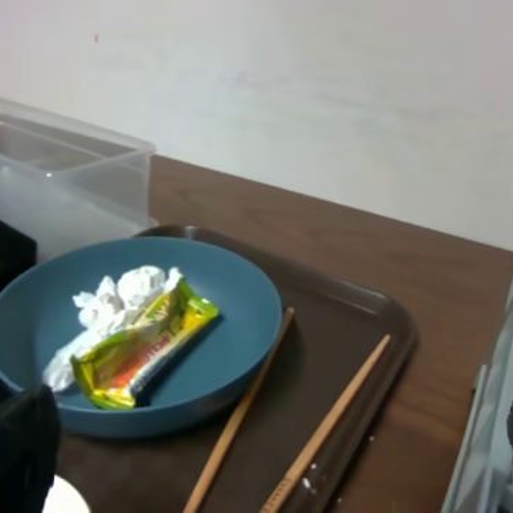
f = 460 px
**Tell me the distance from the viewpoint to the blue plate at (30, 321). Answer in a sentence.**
The blue plate at (30, 321) appears at a camera distance of 339 millimetres.

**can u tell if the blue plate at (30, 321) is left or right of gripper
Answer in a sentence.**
In this image, the blue plate at (30, 321) sits on the gripper's left.

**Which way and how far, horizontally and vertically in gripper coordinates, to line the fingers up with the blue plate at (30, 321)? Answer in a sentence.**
To line the gripper up with the blue plate at (30, 321) in its own frame, it should move 184 millimetres left and 115 millimetres down.

